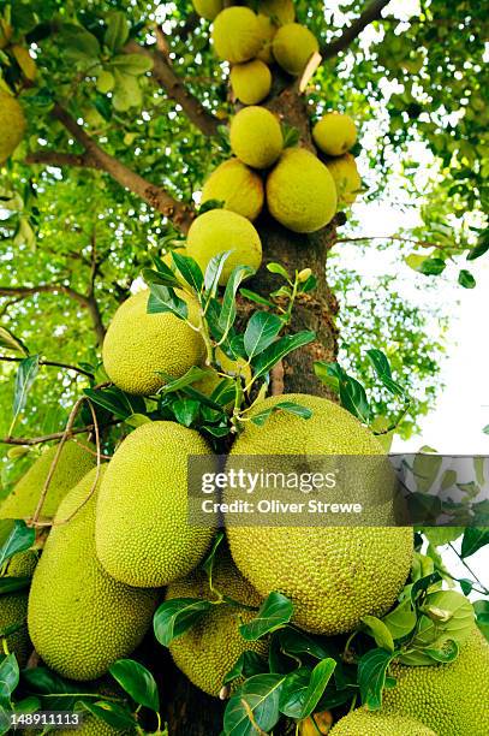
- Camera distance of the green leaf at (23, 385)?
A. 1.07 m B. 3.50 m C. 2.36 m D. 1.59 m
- D
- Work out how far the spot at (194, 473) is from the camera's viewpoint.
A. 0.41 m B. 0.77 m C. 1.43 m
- C
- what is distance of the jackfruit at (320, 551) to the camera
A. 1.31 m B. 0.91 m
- A
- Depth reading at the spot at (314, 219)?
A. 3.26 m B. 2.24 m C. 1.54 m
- B
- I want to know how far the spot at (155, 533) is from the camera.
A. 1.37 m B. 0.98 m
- A
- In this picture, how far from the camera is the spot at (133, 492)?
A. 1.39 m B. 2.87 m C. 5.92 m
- A
